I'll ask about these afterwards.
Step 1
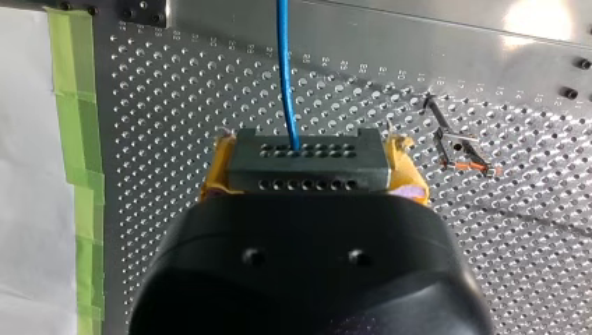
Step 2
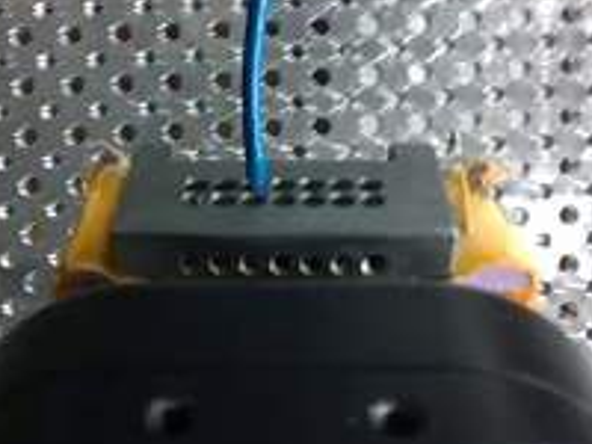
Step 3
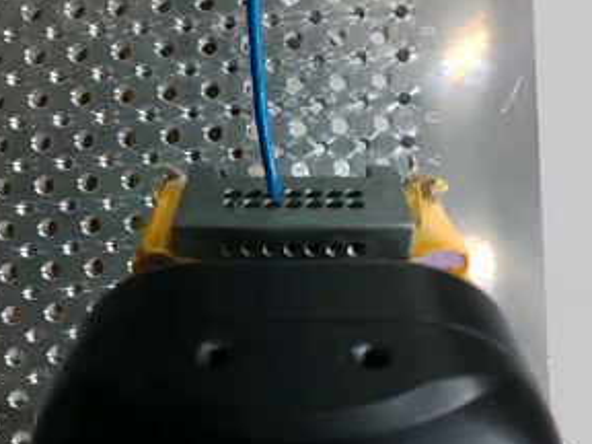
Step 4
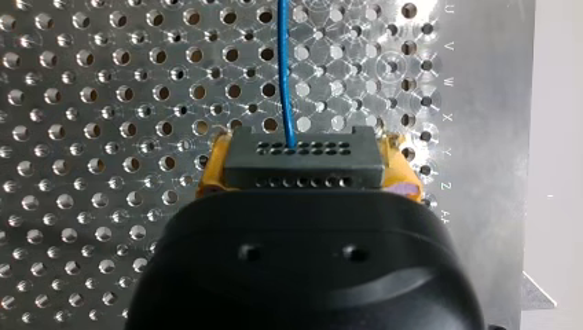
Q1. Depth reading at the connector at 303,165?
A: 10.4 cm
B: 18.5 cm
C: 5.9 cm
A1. A: 10.4 cm

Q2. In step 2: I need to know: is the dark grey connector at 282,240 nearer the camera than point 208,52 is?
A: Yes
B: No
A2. A: Yes

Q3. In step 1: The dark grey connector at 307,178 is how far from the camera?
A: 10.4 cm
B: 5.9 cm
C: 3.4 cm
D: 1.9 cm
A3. A: 10.4 cm

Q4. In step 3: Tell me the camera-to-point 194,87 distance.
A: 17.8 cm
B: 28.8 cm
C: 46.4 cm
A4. B: 28.8 cm

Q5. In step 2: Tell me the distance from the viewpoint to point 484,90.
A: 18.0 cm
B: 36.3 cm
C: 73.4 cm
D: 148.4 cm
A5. B: 36.3 cm

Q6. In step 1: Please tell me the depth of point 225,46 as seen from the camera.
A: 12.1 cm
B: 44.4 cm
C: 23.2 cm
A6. B: 44.4 cm

